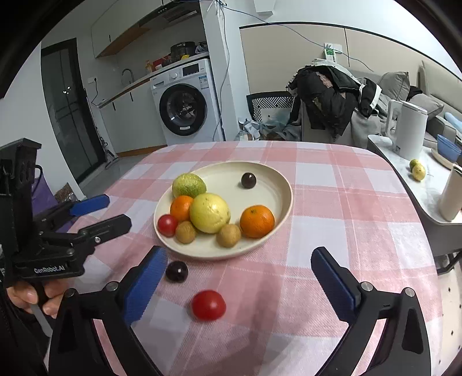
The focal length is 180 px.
Using a camera frame where z increases straight out from the lens, is the z value of the brown fruit at pixel (228,235) larger than that of the tomato at pixel (207,303)? -> Yes
Would the lens need a longer focus distance for the brown fruit at pixel (228,235) than for the tomato at pixel (207,303)? -> Yes
